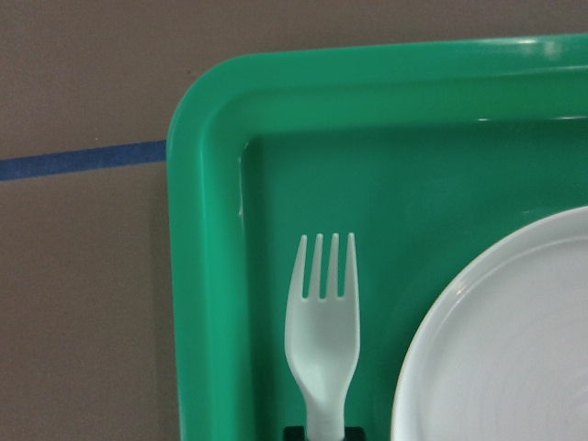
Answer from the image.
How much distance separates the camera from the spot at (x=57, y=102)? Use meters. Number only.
0.198
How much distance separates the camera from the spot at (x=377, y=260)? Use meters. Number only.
0.188
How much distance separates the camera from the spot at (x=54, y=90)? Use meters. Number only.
0.198
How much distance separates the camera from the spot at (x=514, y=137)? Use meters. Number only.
0.186
